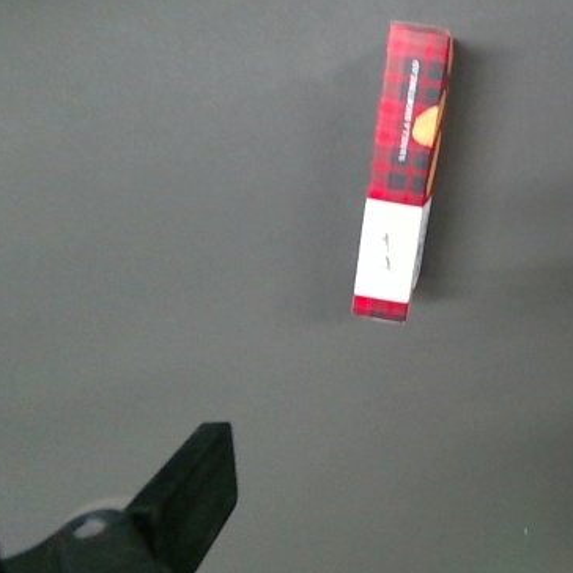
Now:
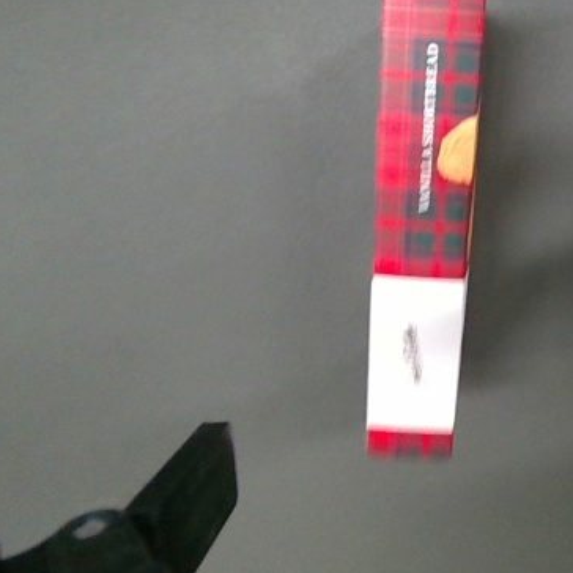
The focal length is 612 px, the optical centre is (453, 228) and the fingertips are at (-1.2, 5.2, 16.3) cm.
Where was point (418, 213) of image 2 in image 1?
[398, 162]
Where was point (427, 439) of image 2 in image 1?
[391, 306]
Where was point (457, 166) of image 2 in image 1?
[424, 135]
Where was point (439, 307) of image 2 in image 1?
[406, 222]
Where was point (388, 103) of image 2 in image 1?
[386, 93]
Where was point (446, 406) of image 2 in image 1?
[405, 287]
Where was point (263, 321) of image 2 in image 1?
[289, 236]
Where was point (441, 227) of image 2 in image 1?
[411, 171]
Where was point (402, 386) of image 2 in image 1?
[378, 272]
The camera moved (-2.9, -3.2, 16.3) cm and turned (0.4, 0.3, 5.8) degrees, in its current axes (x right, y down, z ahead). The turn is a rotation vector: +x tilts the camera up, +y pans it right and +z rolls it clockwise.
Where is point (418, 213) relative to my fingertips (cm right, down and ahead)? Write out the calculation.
Match in image 1: (398, 162)
Lens distortion: small
Corrected for the turn = (398, 162) rotated by (-0.4, -0.3, -5.8) degrees = (389, 172)
Parallax in y = 172 - 213 = -41 px
Pixels from centre = 172 - 228 = -56 px
Depth = (focal length * move down - pixels from centre * move ahead) / parallax = (612 * (-3.2) - (-56) * 16.3) / (-41) = (-1958.4 - (-912.8)) / (-41) = -1045.6 / (-41) = 25.5 cm
Right of the camera = (x - centre x) * depth / focal length = (418 - 453) * 25.5 / 612 = -1.5 cm
Down from the camera = (y - centre y) * depth / focal length = (213 - 228) * 25.5 / 612 = -0.6 cm
From the fingertips = (right, down, depth) - fingertips = (-1.5, -0.6, 25.5) - (-1.2, 5.2, 16.3) = (-0.3, -5.8, 9.2) cm
Would closing now pinch that exact spot? no
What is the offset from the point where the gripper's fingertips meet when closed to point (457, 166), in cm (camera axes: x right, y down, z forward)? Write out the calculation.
Match in image 1: (424, 135)
Lens distortion: small
Corrected for the turn = (424, 135) rotated by (-0.4, -0.3, -5.8) degrees = (412, 143)
Parallax in x = 412 - 457 = -45 px
Pixels from centre = 412 - 453 = -41 px
Depth = (focal length * move right - pixels from centre * move ahead) / parallax = (612 * (-2.9) - (-41) * 16.3) / (-45) = (-1774.8 - (-668.3)) / (-45) = -1106.5 / (-45) = 24.6 cm
Right of the camera = (x - centre x) * depth / focal length = (457 - 453) * 24.6 / 612 = 0.2 cm
Down from the camera = (y - centre y) * depth / focal length = (166 - 228) * 24.6 / 612 = -2.5 cm
From the fingertips = (right, down, depth) - fingertips = (0.2, -2.5, 24.6) - (-1.2, 5.2, 16.3) = (1.4, -7.7, 8.3) cm
Would closing now pinch that exact spot? no
